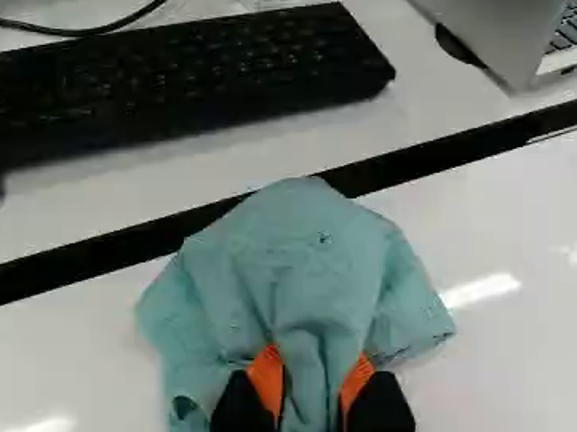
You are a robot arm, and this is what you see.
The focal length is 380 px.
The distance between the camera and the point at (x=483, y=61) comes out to 0.34m.
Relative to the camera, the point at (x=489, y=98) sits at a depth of 0.32m.
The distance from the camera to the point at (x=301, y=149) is 0.29m.
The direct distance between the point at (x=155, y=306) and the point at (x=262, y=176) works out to 0.12m.
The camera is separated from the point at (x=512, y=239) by 0.24m.
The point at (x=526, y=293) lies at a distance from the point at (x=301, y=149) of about 0.18m.
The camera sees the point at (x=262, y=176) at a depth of 0.28m.
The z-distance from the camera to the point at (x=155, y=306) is 0.19m.
